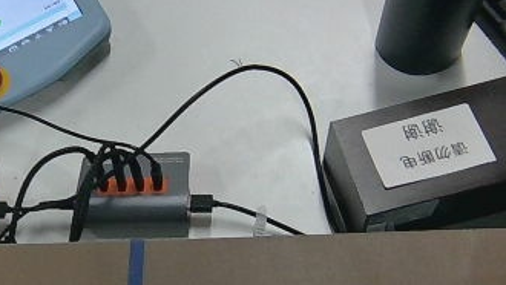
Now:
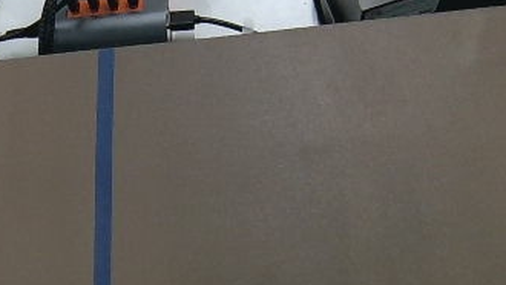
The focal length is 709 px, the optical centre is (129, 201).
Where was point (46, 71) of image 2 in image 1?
[83, 260]
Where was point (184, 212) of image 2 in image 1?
out of view
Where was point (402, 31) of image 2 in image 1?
[404, 245]
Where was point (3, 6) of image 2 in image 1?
[39, 180]
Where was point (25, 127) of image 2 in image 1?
out of view
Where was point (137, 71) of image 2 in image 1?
[164, 263]
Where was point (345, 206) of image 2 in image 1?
out of view
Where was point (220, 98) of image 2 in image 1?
out of view
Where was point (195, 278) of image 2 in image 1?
out of view
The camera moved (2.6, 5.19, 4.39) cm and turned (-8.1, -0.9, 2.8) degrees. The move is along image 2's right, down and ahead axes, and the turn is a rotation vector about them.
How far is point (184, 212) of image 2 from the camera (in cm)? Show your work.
In image 1: out of view, so can't triangulate
Depth by eye ~ 39.5 cm
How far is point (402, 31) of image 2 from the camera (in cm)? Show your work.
In image 1: (404, 245)
Lens distortion: small
Without the rotation = (404, 245) rotated by (8.1, 0.9, -2.8) degrees = (417, 131)
Shift in y = 131 - 31 = 100 px
Pixels from centre = 131 - 201 = -70 px
Depth = (focal length * move down - pixels from centre * move ahead) / shift = (709 * 5.19 - (-70) * 4.39) / 100 = (3679.71 - (-307.3)) / 100 = 3987.01 / 100 = 39.9 cm
